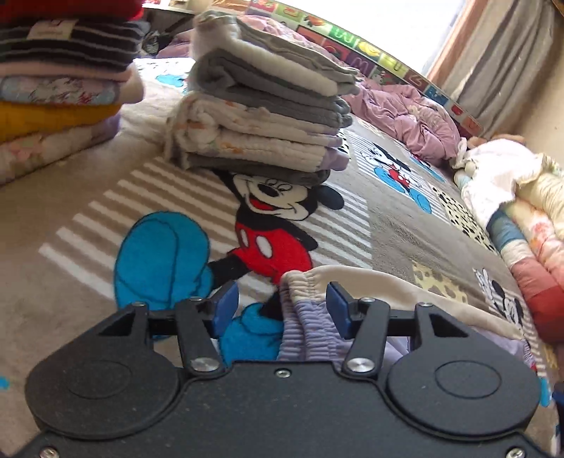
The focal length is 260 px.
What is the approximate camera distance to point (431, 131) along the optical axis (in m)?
1.144

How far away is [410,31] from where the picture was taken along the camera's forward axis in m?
1.194

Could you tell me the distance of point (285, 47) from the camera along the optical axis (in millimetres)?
264

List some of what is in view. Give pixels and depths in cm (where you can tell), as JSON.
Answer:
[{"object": "Mickey Mouse blanket", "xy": [106, 197], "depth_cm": 21.1}, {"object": "elastic waistband", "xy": [310, 314]}]

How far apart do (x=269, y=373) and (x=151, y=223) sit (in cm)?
19.9

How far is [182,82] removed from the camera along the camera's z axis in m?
0.551

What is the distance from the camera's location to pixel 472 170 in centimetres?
98.7

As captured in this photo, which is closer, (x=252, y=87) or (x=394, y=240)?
(x=252, y=87)

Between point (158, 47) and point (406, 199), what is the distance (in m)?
1.486

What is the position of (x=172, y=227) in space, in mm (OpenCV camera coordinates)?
(-100, 0, 225)

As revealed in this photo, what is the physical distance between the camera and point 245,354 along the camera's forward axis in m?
0.166

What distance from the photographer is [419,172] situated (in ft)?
2.822

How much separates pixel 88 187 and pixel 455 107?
1855 mm

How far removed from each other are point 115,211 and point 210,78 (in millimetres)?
167

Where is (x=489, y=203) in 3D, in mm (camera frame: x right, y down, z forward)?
(774, -87, 760)

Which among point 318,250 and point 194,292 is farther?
point 318,250

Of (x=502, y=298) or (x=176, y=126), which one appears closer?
(x=176, y=126)

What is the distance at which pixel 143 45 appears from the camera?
106.6cm
